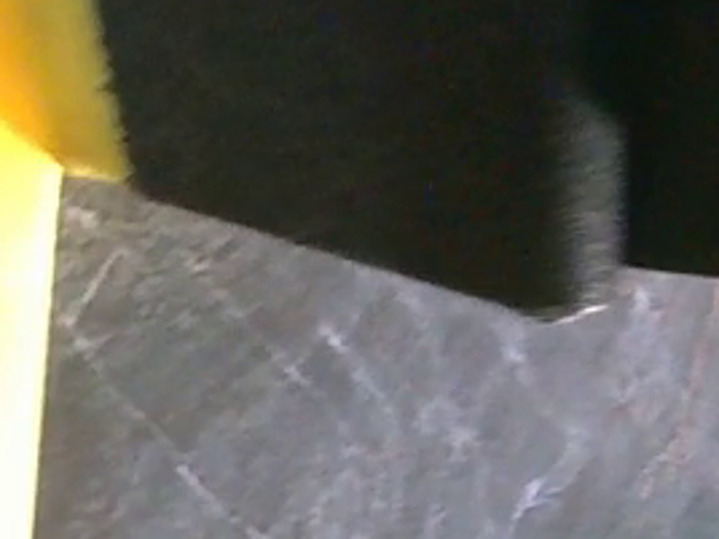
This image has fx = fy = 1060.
[request] Depth estimate for the point at (347, 229), please. Roughly is fine.
[reply] approx. 0.07 metres
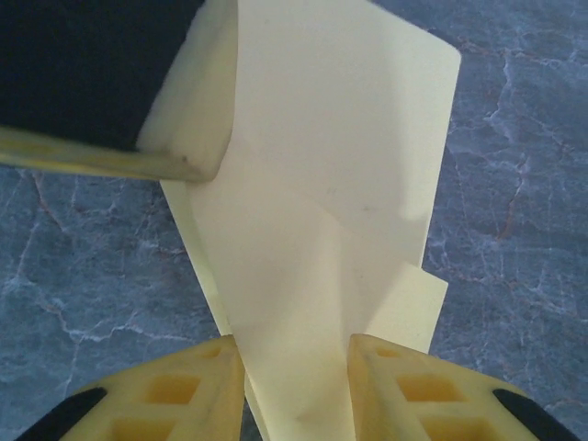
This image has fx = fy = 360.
[request] Depth estimate for the point at (85, 122), please. Roughly is fine.
[reply] approx. 0.04 metres
